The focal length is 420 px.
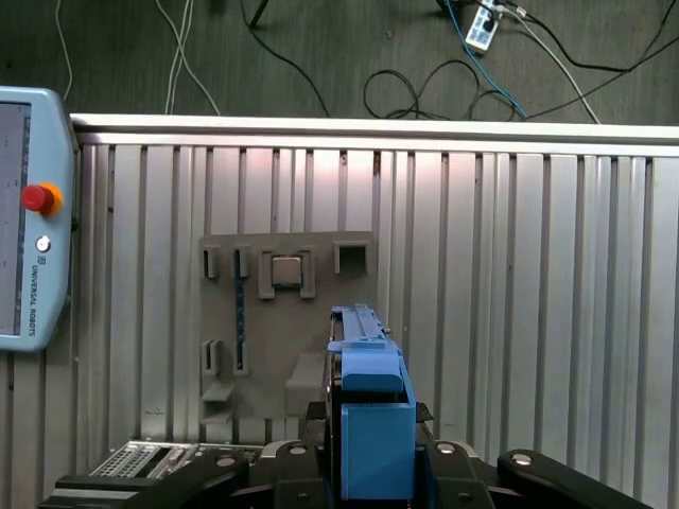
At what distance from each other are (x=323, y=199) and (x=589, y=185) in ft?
1.03

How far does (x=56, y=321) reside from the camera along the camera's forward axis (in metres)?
0.48

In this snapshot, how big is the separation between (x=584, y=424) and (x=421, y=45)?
1.22 m

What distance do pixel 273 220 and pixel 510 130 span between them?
0.30 meters

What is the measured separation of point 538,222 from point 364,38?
1.08m

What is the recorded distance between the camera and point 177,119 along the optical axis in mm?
502

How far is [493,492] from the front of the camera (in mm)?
106

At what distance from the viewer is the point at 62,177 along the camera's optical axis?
465mm

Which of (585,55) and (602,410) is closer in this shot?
(602,410)

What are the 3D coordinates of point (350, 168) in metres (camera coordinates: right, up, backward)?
(0.016, 0.108, -0.499)

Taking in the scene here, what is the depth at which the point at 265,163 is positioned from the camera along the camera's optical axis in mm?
502

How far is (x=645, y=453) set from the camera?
49.3 cm

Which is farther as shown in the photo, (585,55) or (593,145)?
(585,55)

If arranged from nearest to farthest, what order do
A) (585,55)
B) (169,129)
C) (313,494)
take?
(313,494) < (169,129) < (585,55)

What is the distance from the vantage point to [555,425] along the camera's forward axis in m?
0.49

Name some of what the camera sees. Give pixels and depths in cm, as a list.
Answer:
- disk (372,407): 11.7 cm
- grey holder tray (279,319): 49.3 cm

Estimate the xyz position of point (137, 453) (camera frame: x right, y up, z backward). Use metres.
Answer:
(-0.223, -0.217, -0.466)

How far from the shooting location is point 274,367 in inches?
19.47
